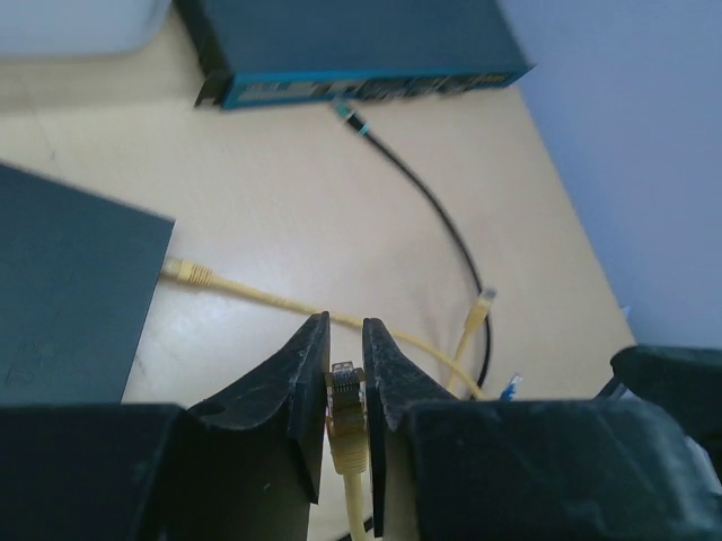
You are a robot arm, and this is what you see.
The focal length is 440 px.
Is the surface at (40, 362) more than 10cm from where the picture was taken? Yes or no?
Yes
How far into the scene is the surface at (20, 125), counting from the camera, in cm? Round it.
28
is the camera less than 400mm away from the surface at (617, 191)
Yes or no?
No
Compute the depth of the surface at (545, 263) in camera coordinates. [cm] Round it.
56
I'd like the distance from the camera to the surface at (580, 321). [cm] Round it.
56
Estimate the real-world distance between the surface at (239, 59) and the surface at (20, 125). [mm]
150
